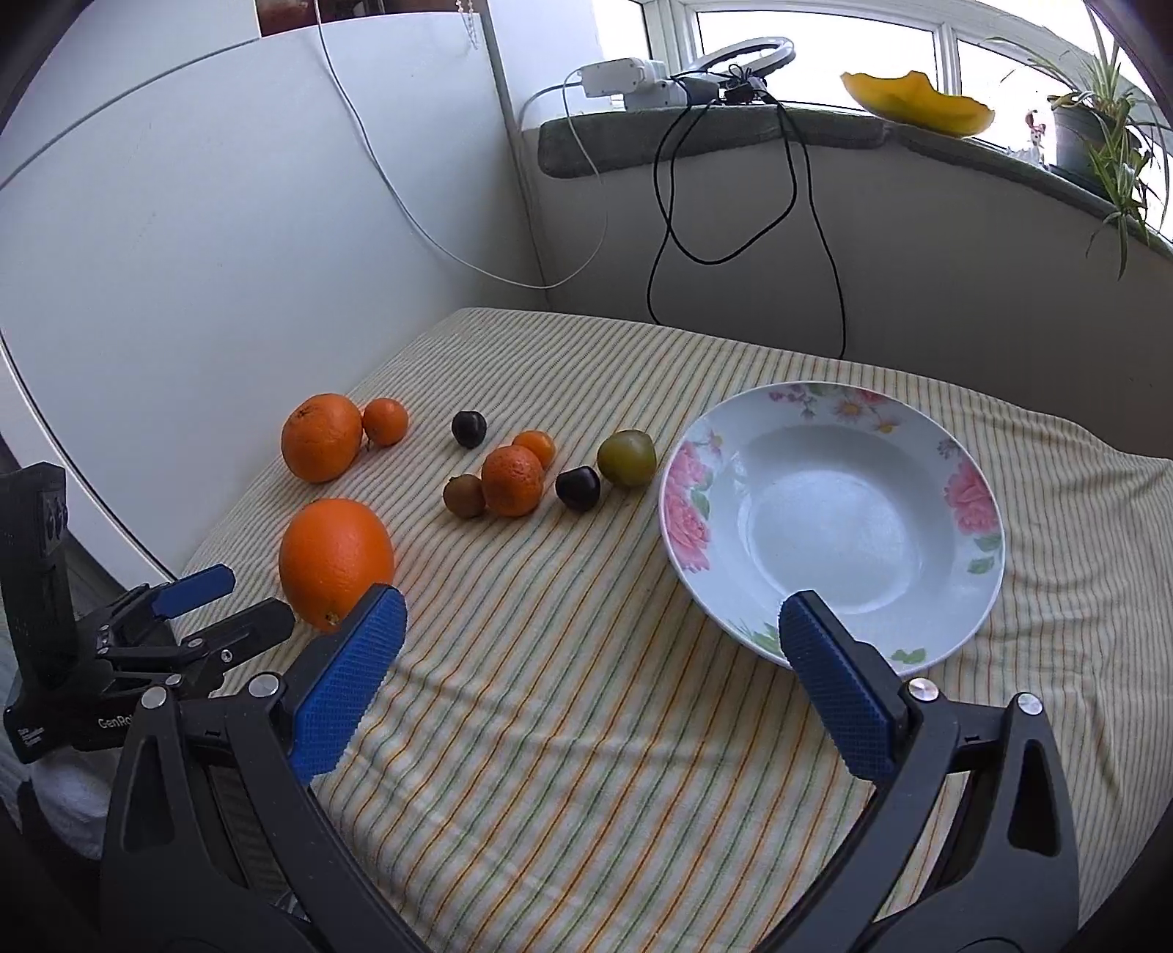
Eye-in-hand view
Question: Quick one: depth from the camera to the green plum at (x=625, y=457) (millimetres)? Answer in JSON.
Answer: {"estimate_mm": 239}

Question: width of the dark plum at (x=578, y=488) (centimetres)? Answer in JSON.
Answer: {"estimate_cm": 2.5}

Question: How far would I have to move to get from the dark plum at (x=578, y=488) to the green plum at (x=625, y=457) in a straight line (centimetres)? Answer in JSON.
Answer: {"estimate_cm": 3.0}

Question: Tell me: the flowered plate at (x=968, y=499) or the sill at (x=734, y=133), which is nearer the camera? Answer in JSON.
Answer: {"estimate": "flowered plate"}

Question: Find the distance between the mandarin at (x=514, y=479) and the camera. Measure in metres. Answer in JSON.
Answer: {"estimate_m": 0.236}

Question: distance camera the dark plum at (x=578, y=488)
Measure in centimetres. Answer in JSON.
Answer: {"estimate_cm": 24.0}

